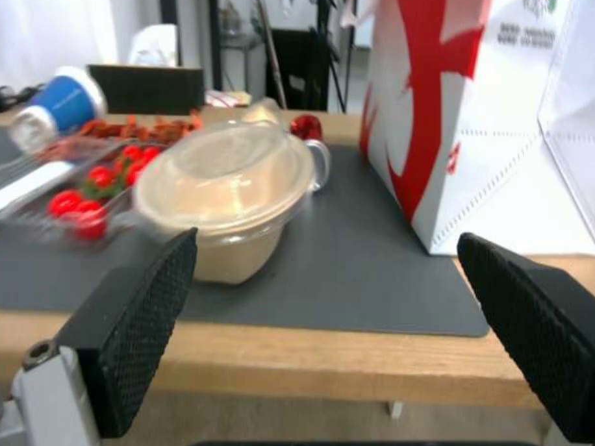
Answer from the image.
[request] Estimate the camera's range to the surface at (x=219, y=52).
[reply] 54.6 inches
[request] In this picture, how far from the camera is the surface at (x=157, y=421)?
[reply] 40.7 inches
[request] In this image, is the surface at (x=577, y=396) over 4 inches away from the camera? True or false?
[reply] false
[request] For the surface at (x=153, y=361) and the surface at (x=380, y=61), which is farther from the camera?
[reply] the surface at (x=380, y=61)
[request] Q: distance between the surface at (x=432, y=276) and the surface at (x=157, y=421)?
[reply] 41.3 inches
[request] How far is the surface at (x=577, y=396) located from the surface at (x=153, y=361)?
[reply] 4.2 inches
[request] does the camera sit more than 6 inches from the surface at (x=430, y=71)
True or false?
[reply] true
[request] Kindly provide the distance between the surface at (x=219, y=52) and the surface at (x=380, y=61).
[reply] 44.6 inches
